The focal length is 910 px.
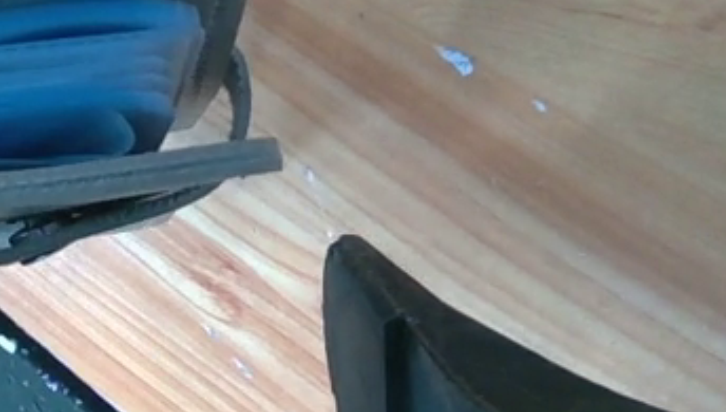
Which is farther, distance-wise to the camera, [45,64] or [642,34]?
[642,34]

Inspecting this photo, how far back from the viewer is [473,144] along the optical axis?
16.7 centimetres

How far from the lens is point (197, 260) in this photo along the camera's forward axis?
20.8cm

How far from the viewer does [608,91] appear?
0.153m

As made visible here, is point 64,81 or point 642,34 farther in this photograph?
point 642,34

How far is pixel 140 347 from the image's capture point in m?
0.230

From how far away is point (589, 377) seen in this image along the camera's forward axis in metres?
0.176

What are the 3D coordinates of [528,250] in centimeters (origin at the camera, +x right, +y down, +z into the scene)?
(2.8, 0.8, 17.0)

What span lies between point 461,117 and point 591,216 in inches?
1.07

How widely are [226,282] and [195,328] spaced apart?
0.019 meters

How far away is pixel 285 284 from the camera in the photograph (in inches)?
7.83

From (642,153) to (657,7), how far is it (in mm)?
24

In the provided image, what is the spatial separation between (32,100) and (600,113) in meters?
0.100

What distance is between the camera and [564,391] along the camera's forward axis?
0.086m

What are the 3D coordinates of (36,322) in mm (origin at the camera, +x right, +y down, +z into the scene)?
(-92, 33, 246)

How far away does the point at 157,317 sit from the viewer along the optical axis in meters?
0.223

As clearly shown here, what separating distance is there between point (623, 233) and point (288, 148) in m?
0.064

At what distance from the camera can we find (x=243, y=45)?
7.04 inches

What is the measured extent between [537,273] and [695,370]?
2.9 cm

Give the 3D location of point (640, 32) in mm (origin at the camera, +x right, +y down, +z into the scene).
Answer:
(42, -27, 147)
